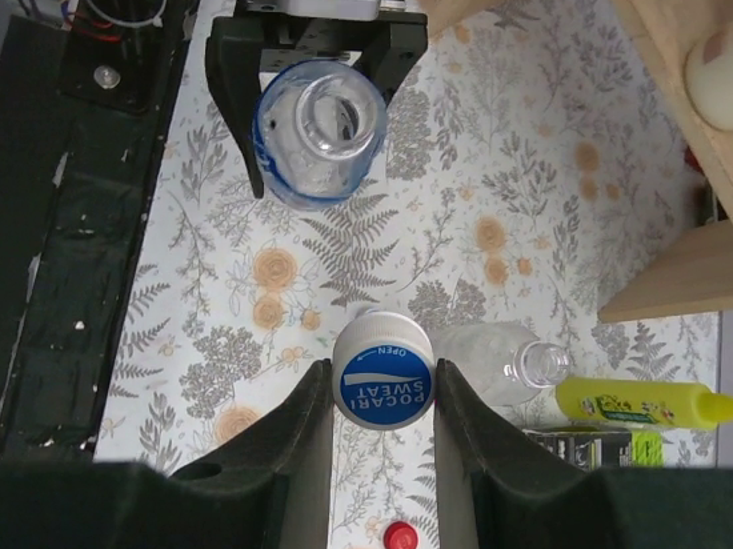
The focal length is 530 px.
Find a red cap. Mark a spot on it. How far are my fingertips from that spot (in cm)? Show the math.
Where the fingertips would meet: pixel (387, 373), depth ~ 14.9 cm
Red cap: pixel (399, 539), depth ~ 48.9 cm
Ahead = object depth - fingertip depth = 48.9 - 14.9 = 34.0 cm
Right of the fingertips ~ 0.8 cm
Down from the fingertips ~ 19.9 cm
Total distance = sqrt(ahead**2 + right**2 + down**2) = sqrt(34.0**2 + 0.8**2 + 19.9**2) = 39.4 cm
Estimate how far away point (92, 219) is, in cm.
43.4
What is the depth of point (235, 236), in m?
0.473
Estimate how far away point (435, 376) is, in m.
0.138
